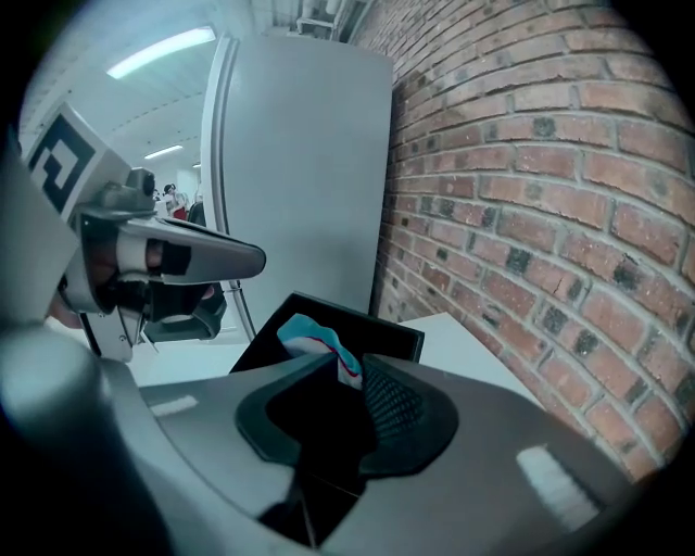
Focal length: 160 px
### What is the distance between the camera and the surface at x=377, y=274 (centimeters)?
73 centimeters

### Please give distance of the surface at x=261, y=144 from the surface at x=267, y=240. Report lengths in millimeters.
263 millimeters

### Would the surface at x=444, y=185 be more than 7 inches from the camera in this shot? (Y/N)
Y

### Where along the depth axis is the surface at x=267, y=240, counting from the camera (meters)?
0.45 meters

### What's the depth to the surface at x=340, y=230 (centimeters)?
50 centimeters

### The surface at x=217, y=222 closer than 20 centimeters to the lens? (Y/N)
N

